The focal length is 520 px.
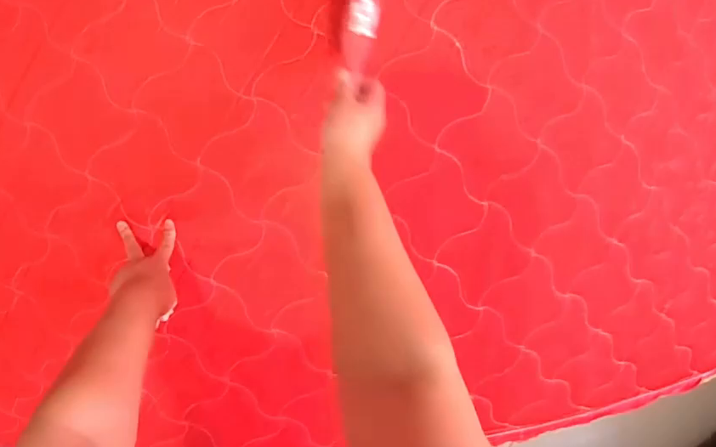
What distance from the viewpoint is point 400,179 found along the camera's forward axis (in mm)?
685

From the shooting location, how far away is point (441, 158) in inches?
27.00

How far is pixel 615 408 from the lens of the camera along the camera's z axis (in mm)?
875

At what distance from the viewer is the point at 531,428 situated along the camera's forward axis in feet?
2.802

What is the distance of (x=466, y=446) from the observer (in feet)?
0.994

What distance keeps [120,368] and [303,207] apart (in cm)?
33.9

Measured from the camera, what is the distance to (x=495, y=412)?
0.827 meters

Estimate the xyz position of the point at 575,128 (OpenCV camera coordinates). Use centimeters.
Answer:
(32.2, -13.2, 71.0)

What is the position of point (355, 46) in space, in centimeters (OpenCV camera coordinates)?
(0.1, -19.9, 56.7)

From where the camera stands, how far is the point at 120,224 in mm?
648

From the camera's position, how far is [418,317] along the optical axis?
0.409 meters

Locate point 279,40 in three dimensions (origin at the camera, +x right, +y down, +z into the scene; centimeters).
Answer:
(-9.3, -22.3, 60.5)

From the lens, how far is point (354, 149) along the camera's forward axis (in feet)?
1.682
